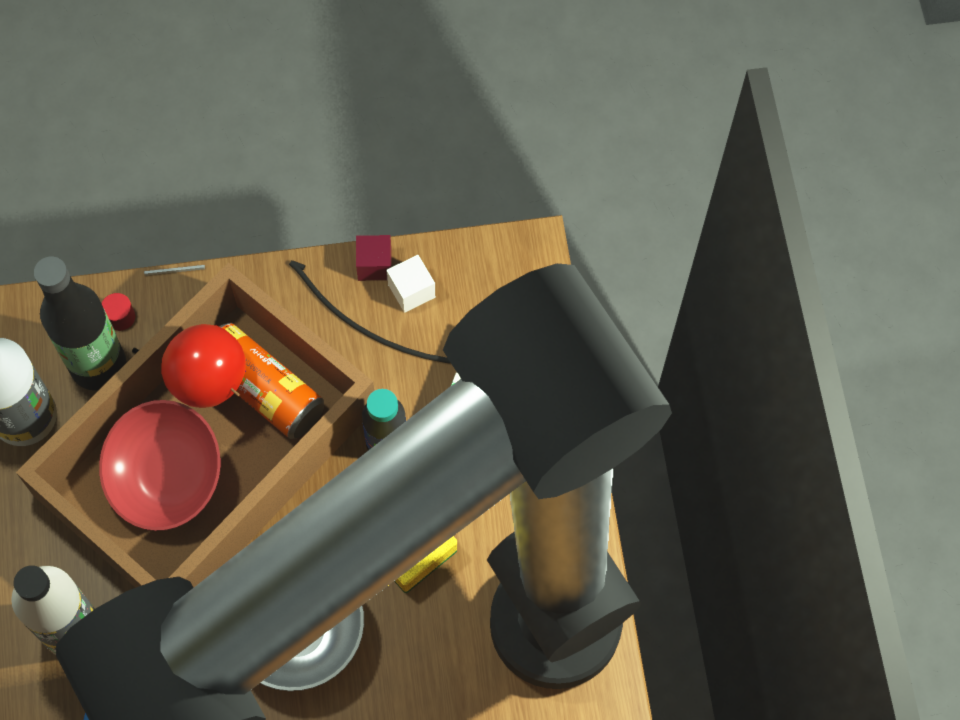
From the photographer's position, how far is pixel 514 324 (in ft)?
3.459

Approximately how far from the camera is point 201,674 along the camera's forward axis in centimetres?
112.0

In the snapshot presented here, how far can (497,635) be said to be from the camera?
67.87 inches

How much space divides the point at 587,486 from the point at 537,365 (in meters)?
0.175

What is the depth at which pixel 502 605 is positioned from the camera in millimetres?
1735

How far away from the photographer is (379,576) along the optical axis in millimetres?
1101

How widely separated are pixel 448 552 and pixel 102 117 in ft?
4.089

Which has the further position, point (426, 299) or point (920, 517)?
point (920, 517)

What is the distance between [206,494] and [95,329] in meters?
0.197

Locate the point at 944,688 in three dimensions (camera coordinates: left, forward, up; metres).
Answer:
(-0.630, 2.413, -0.446)

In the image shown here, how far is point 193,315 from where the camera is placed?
1.808m

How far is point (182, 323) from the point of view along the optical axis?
5.906ft

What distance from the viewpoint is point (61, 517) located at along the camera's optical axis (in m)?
1.763

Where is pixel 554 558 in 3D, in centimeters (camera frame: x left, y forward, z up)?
(-5.7, 136.5, -15.2)

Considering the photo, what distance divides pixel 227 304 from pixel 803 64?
126.3 cm

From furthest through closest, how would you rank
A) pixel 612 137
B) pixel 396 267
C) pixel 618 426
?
pixel 612 137, pixel 396 267, pixel 618 426
